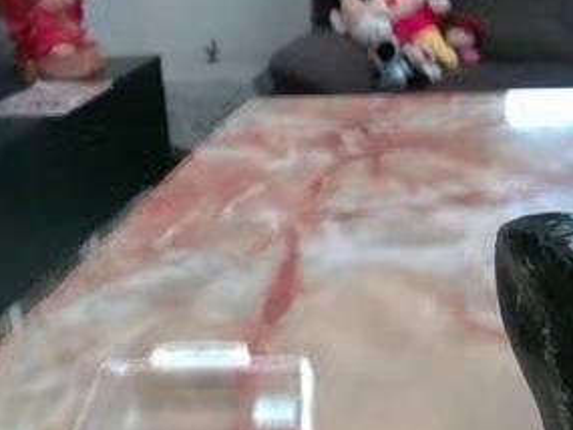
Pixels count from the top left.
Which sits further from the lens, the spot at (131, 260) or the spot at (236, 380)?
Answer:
The spot at (131, 260) sits farther back.
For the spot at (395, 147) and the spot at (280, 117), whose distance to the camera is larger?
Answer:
I think the spot at (280, 117).
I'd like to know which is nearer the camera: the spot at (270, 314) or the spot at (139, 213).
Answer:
That would be the spot at (270, 314).
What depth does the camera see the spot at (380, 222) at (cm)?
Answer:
About 59.9 cm.
